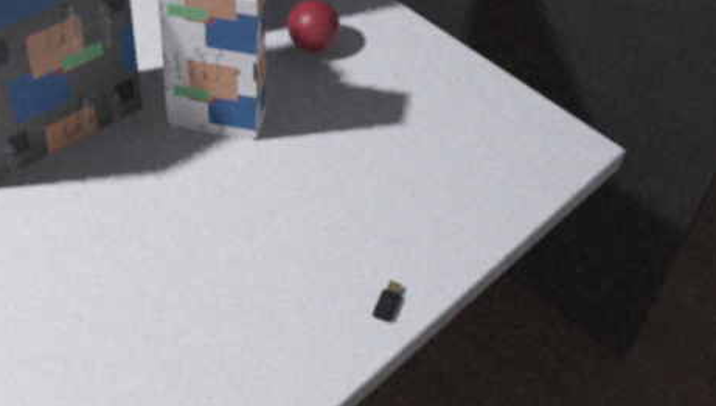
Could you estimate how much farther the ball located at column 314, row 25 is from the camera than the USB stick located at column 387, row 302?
16.0 cm

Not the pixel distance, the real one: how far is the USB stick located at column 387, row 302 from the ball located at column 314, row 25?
32.6 cm

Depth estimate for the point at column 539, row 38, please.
162.7 cm

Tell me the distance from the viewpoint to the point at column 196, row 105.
109.9 cm

